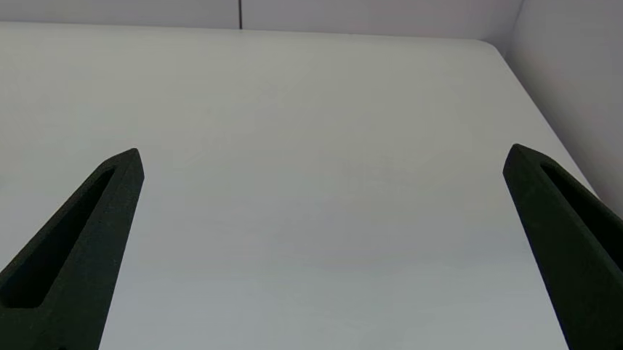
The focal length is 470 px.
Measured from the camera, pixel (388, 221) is 366 mm away.
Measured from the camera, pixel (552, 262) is 102 mm away.
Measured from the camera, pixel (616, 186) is 439 mm away.
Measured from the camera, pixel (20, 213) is 346 mm away.
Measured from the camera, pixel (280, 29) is 656 mm away.
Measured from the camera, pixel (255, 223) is 354 mm away.
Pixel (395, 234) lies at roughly 355 mm from the camera.
